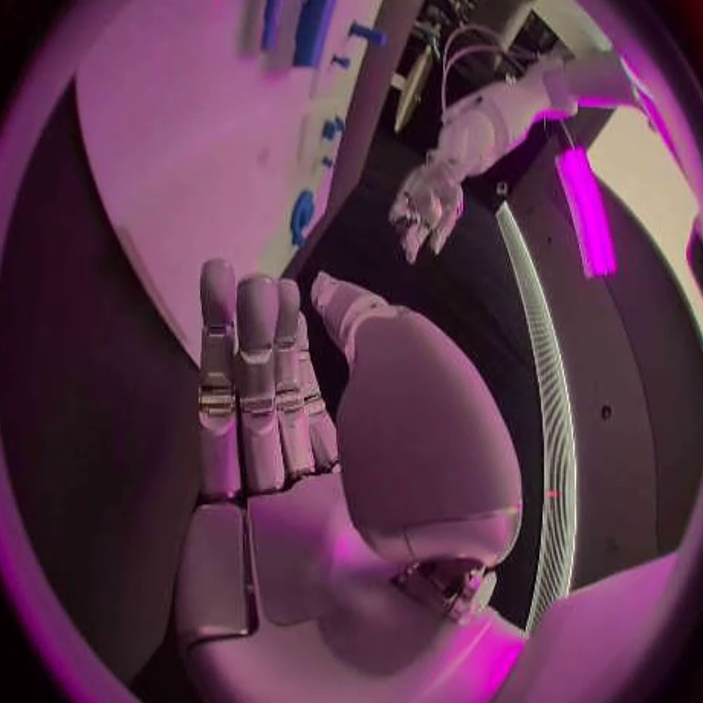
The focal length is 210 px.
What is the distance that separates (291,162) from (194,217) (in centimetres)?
14.2

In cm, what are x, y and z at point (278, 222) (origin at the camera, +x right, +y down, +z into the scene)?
(-9.7, -13.8, 24.3)

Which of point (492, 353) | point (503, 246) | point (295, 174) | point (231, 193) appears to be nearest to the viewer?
point (231, 193)

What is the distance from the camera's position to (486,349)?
4.007ft

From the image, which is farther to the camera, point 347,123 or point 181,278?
point 347,123

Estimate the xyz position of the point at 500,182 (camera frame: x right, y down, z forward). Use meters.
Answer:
(2.261, -2.054, 2.218)

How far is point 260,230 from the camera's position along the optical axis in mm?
206

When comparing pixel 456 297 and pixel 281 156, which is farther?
pixel 456 297

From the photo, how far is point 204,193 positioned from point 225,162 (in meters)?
0.026

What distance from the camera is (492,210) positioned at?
251.3 cm

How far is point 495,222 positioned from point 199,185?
11.508 feet

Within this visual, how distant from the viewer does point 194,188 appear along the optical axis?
3.81 inches

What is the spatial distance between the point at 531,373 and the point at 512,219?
195.9 centimetres

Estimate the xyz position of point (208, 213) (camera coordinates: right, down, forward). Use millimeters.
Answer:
(-108, -83, 119)

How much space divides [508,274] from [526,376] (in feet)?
3.411

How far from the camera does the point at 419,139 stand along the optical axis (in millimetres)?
2074

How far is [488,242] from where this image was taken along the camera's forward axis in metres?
1.918

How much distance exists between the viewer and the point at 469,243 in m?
1.699

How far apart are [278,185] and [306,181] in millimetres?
83

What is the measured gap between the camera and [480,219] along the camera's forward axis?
2.129 m

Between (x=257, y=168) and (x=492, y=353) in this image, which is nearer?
(x=257, y=168)

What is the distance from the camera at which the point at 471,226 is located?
1894mm

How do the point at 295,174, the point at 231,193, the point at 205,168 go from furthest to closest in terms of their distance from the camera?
1. the point at 295,174
2. the point at 231,193
3. the point at 205,168
